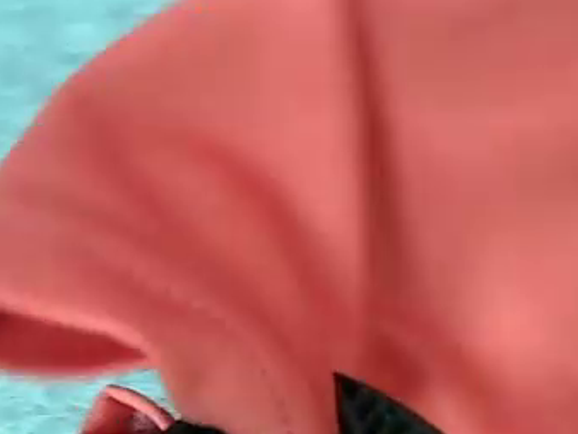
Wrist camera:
What's the range from the camera to the spot at pixel (x=366, y=28)?
around 149 millimetres
If you measured from the camera, would the spot at pixel (x=336, y=77) or the spot at pixel (x=195, y=419) be closer?
the spot at pixel (x=195, y=419)
From where this photo was taken, how far away is the spot at pixel (x=192, y=99)?
around 154 millimetres
What's the 3D distance the spot at pixel (x=512, y=62) to the spot at pixel (x=195, y=419)?
around 89 millimetres
